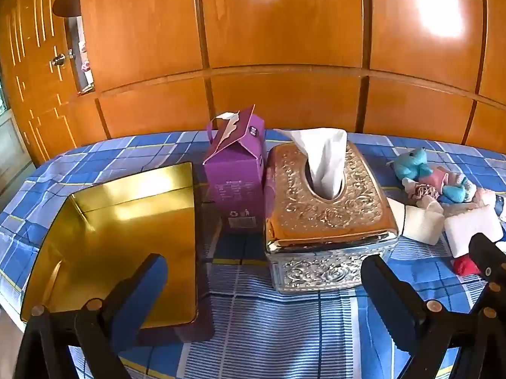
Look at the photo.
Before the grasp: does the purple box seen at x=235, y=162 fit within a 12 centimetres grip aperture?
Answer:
Yes.
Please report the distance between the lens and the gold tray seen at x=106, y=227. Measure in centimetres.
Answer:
About 33.4 centimetres from the camera.
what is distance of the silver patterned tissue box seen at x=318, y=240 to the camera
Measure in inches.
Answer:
Approximately 7.0 inches.
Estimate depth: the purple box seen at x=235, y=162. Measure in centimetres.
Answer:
That's 23.8 centimetres.
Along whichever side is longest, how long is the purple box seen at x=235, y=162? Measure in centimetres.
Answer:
That's around 14.9 centimetres.
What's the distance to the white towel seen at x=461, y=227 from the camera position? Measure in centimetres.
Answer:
The depth is 22.7 centimetres.
